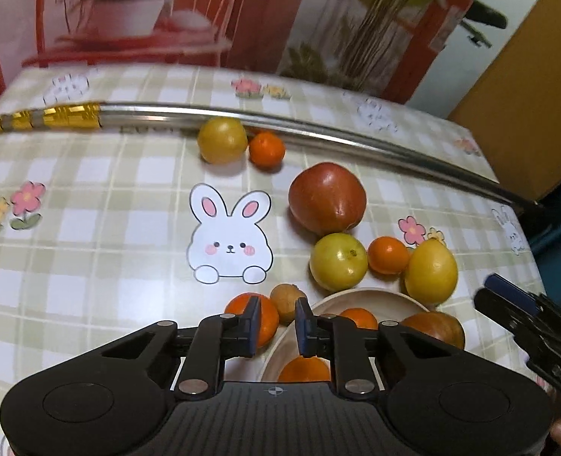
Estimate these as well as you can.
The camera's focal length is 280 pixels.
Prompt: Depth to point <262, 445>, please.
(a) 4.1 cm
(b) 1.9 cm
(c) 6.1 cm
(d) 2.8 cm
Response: a

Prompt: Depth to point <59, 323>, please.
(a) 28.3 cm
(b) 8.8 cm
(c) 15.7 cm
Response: c

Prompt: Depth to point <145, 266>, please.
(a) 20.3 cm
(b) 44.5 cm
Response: a

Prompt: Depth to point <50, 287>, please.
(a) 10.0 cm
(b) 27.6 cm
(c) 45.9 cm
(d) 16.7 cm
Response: d

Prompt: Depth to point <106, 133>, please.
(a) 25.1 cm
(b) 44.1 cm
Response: a

